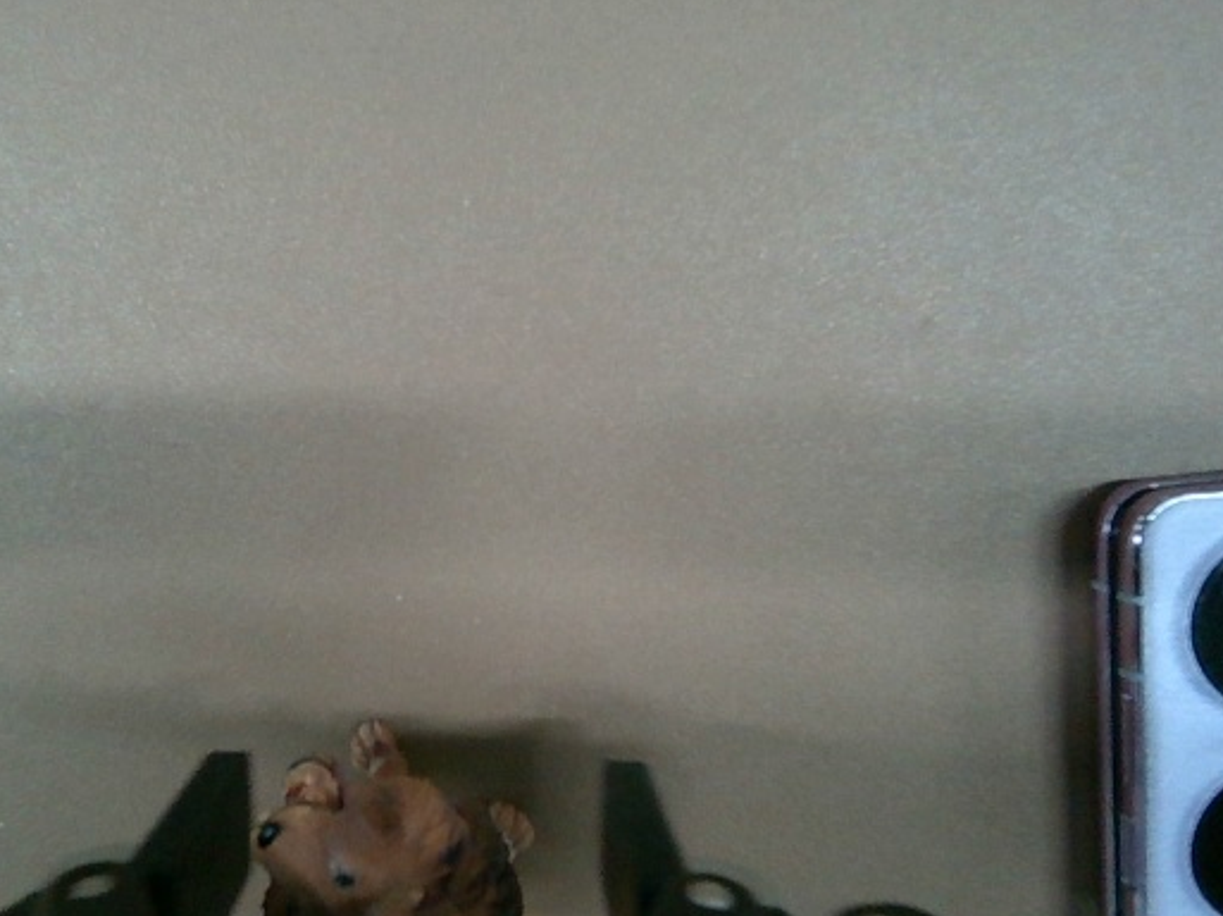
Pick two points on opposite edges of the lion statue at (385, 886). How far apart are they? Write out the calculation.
Actual span ≈ 3.4 cm
Edges: (268, 886), (520, 886)
Apparent span = 520 − 268 = 252 px
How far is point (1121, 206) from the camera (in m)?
0.16
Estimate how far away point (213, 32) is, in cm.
16.2
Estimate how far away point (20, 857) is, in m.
0.19
